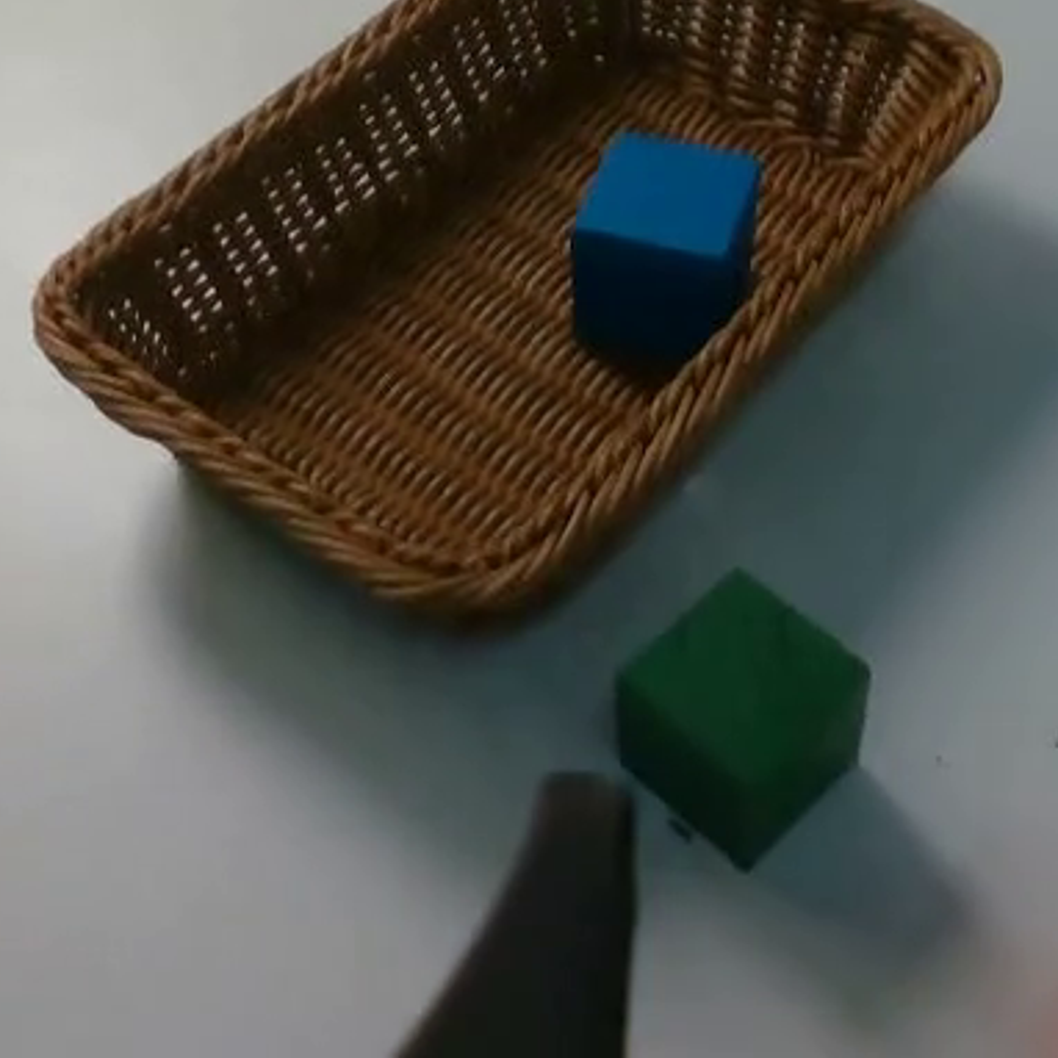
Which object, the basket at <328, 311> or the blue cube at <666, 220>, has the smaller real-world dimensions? the blue cube
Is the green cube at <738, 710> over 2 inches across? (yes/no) yes
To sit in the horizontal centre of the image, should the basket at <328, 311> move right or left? right
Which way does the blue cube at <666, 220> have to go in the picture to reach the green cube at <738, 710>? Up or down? down
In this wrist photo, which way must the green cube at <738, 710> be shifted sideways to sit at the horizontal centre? left
